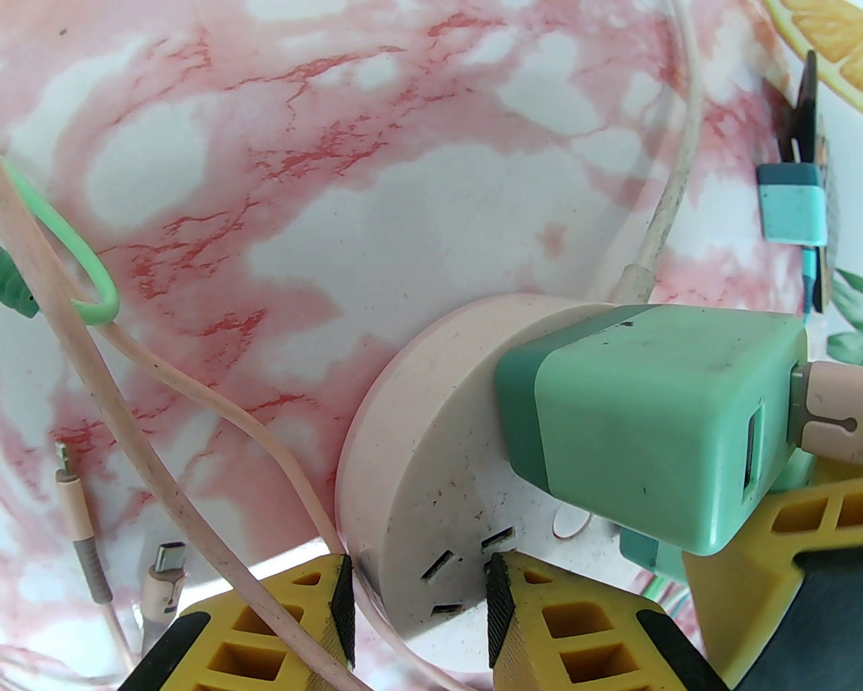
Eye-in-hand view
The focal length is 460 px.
> In the horizontal range covered by the socket at (429,495) and the teal plug at (648,416), is the socket at (429,495) at the right or left end?
Options: left | right
left
> Hooking the teal plug at (648,416) and towing it rightward across the picture would take it which way, toward the centre or away from the centre?
Options: away from the centre | toward the centre
away from the centre
